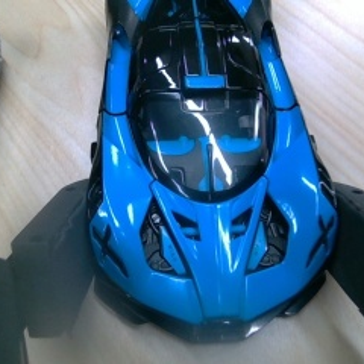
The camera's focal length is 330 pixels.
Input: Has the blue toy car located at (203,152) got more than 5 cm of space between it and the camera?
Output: Yes.
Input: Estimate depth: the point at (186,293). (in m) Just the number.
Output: 0.068
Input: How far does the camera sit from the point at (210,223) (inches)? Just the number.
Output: 2.9
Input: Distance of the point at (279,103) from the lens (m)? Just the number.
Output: 0.088
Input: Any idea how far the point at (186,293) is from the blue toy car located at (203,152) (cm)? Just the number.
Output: 3.2
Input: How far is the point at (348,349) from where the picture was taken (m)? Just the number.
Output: 0.091
